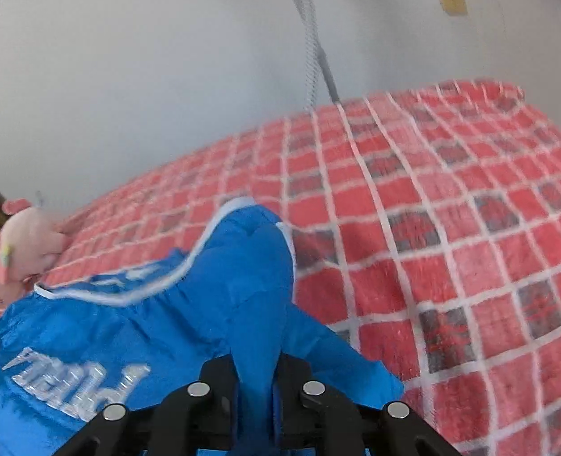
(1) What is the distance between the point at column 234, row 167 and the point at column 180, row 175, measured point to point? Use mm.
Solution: 119 mm
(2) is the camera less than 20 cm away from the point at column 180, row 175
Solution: no
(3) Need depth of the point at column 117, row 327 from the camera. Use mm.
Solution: 219 mm
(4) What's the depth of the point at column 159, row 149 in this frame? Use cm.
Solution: 93.1 cm
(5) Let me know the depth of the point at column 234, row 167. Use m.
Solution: 0.401 m
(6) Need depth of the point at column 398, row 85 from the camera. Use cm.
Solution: 72.1 cm
